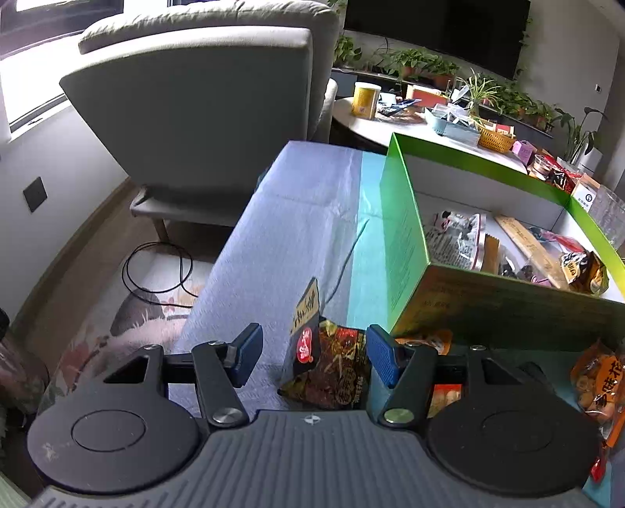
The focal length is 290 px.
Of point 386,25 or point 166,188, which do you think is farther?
point 386,25

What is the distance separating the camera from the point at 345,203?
29.2 centimetres

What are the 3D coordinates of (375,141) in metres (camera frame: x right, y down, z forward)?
(0.170, -0.321, 0.723)

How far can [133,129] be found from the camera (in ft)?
1.75

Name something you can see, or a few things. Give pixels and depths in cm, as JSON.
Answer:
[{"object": "dark snack pouch", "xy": [326, 371], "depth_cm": 15.7}]

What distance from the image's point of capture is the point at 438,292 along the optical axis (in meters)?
0.15

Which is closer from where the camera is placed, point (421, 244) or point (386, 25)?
point (421, 244)

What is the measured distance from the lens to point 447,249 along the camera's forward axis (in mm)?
224

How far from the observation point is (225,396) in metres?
0.07

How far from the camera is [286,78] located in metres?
0.42

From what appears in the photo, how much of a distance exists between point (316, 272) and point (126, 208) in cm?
120.6

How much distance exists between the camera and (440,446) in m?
0.05

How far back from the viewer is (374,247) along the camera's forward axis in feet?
0.81

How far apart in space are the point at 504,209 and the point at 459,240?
0.15 metres

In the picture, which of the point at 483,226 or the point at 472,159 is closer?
the point at 483,226

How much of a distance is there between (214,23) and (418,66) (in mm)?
2132

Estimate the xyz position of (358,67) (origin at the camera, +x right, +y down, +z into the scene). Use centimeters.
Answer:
(37.9, -158.9, 199.7)

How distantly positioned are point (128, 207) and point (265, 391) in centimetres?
125.3
